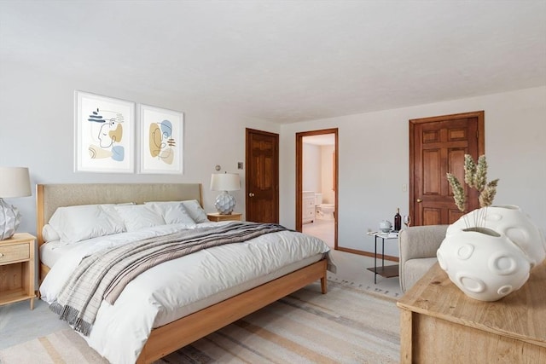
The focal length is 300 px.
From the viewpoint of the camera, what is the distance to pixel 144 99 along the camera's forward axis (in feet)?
13.0

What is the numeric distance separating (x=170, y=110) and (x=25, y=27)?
2031 millimetres

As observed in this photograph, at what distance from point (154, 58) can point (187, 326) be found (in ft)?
7.67

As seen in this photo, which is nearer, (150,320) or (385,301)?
(150,320)

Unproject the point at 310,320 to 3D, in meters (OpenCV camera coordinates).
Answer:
(0.33, 1.20, 2.60)

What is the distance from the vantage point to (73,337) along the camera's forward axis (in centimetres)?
229

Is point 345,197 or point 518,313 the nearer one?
point 518,313

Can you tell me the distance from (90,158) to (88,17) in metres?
1.86

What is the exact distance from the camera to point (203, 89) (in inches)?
150

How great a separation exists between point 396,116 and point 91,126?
4242 mm

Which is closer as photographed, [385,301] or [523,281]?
[523,281]

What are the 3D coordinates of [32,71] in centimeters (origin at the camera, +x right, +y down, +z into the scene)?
(-246, -114, 307)

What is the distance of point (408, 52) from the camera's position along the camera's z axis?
2646mm

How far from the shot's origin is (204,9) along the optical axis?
1997mm

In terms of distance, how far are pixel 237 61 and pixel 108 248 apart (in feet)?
6.54

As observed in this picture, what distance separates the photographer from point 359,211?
5082 mm

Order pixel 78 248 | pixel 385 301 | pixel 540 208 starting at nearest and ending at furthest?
pixel 78 248 < pixel 385 301 < pixel 540 208

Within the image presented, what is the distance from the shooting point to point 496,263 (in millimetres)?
1026

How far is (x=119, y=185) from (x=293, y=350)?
9.21 ft

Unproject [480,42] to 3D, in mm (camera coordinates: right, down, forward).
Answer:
(1696, -1142, 2443)

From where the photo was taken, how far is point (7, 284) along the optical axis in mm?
2945

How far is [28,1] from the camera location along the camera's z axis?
190cm

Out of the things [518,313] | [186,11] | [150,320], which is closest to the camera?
[518,313]
